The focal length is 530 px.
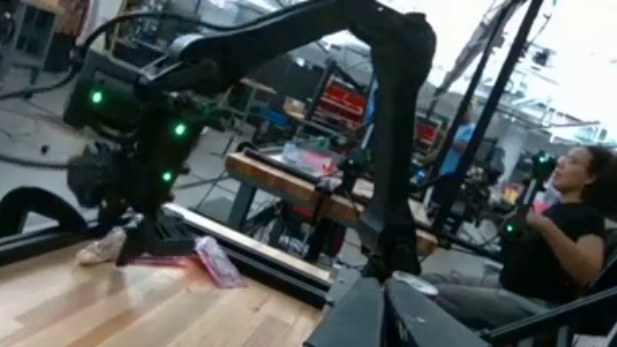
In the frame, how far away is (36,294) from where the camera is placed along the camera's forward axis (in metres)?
0.503

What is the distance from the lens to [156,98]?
53.4cm

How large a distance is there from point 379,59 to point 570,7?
450.7 cm

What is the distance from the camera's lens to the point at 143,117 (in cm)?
54.3

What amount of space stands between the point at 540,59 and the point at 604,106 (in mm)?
713

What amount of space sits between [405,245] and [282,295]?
0.187 m

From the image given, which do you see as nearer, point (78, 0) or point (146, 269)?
point (146, 269)

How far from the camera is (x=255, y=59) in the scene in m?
0.568

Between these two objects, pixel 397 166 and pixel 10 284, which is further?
pixel 397 166

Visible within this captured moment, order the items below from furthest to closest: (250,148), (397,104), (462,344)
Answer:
(250,148), (397,104), (462,344)

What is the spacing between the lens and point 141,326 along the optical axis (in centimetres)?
51.6

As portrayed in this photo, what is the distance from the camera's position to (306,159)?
2253 millimetres

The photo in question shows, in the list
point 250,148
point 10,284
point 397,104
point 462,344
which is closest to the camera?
point 462,344

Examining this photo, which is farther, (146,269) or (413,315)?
(146,269)

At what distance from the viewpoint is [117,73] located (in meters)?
0.527

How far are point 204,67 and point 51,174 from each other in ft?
11.993

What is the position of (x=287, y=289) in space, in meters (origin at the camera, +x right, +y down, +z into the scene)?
(-0.029, 0.168, 0.753)

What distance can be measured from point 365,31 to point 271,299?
1.194 feet

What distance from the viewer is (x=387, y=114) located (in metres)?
0.668

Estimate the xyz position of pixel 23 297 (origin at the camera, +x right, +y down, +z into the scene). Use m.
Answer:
(-0.264, 0.116, 0.491)

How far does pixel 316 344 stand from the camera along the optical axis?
0.073m

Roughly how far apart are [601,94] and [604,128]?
30.0cm

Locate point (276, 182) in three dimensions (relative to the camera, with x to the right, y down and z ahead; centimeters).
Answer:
(-10.9, 3.4, 183.0)
